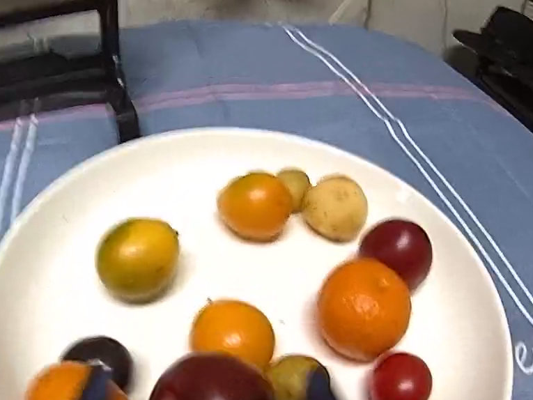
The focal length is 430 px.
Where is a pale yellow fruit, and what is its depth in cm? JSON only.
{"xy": [335, 206], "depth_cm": 22.9}
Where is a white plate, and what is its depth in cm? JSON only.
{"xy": [44, 297], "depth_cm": 20.2}
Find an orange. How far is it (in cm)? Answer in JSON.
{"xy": [362, 297], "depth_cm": 17.3}
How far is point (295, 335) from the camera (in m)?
0.204
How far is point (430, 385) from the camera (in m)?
0.162
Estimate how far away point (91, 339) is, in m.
0.170
